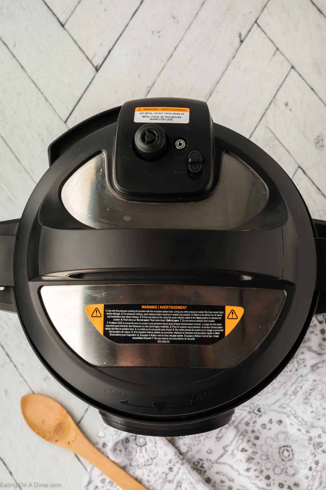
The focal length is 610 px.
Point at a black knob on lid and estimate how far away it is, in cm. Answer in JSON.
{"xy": [150, 141], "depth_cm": 61.1}
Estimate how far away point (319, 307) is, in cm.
65.8
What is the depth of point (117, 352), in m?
0.626
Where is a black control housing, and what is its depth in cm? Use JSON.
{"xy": [163, 152], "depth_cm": 62.3}
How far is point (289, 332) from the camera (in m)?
0.627
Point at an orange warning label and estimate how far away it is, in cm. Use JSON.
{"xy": [165, 322], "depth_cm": 61.9}
